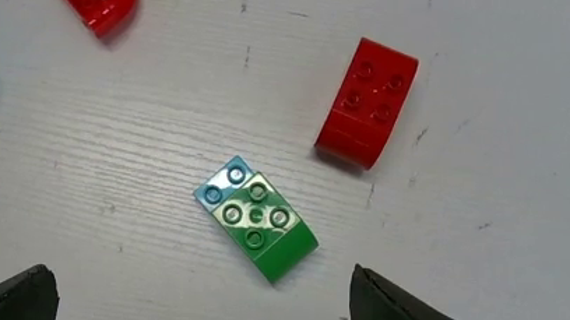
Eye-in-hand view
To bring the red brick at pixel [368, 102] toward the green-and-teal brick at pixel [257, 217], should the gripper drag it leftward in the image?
Yes

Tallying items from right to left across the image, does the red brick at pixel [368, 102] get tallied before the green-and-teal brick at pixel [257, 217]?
Yes

